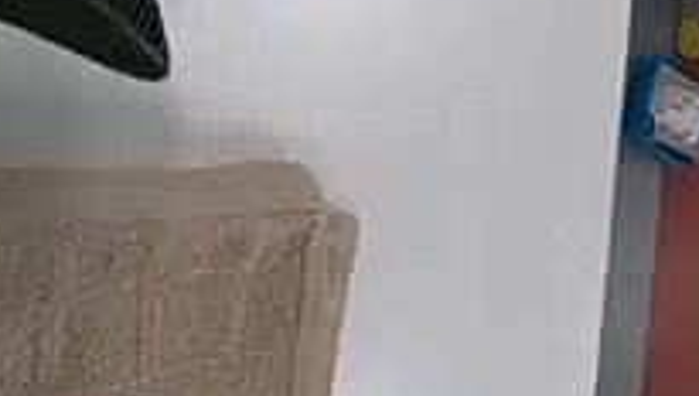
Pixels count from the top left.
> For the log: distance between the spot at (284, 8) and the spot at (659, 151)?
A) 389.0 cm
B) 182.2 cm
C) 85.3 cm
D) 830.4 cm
B
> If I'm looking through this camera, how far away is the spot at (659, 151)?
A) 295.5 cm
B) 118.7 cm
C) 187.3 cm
C
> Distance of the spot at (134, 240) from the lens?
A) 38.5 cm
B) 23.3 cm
B
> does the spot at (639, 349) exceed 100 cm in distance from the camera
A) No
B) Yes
B
